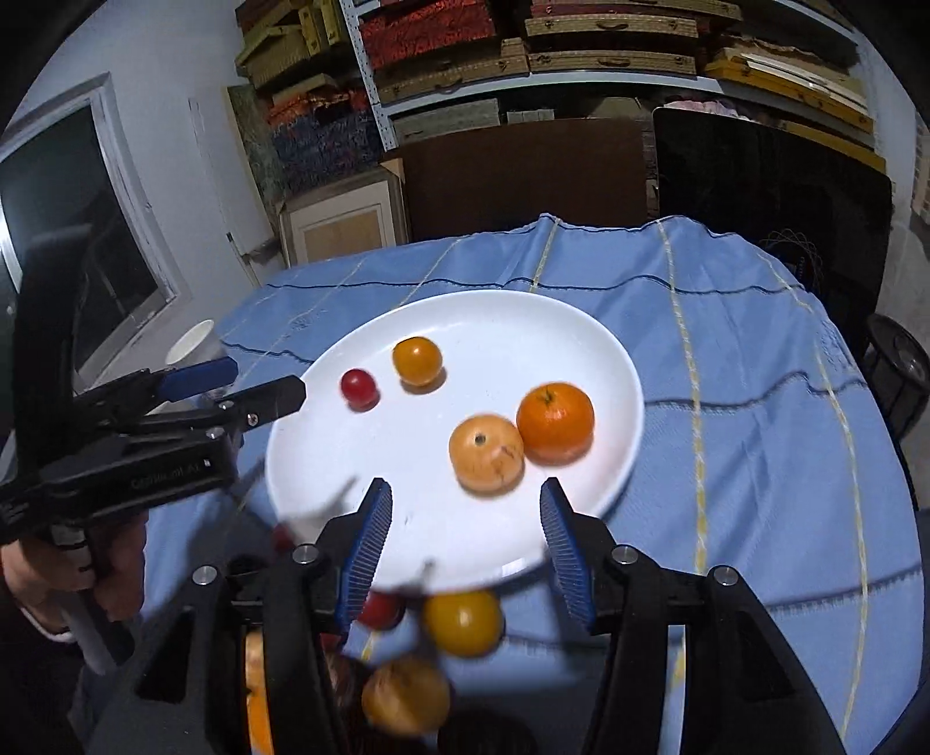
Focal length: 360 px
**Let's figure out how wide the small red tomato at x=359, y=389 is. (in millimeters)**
28 mm

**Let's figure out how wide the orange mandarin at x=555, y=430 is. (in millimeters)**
43 mm

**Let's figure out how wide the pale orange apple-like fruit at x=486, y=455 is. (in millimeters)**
41 mm

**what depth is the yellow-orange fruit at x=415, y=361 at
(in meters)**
0.258 m

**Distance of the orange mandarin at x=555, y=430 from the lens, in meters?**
0.188 m

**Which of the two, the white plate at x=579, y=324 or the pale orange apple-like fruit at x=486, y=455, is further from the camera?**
the white plate

